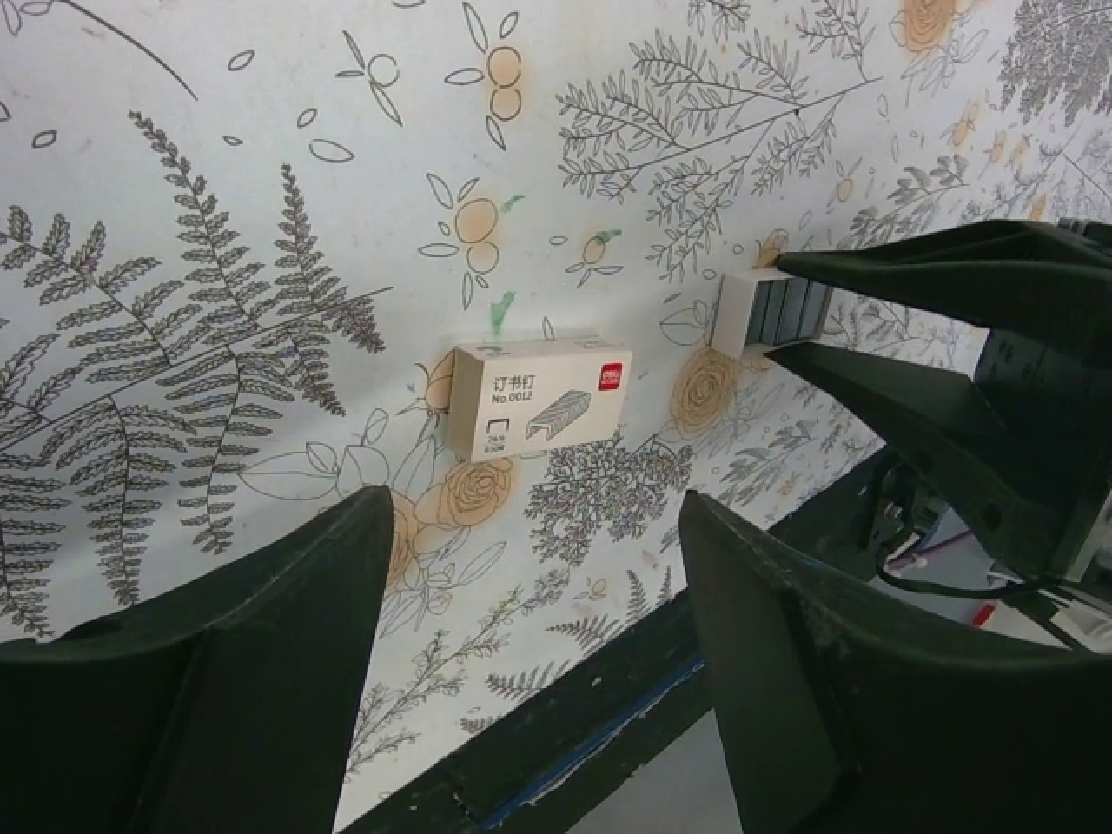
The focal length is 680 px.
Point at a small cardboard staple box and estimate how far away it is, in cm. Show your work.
Position in the image: (542, 395)
Endpoints: (536, 340), (543, 451)
Apparent size = sqrt((543 - 536)**2 + (451 - 340)**2) = 111 px
Actual size ~ 3.2 cm
Depth = focal length * actual size / apparent size = 680 * 3.2 / 111 = 19.6 cm
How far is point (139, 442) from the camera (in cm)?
14.7
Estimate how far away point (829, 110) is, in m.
0.24
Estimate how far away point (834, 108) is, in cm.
24.6
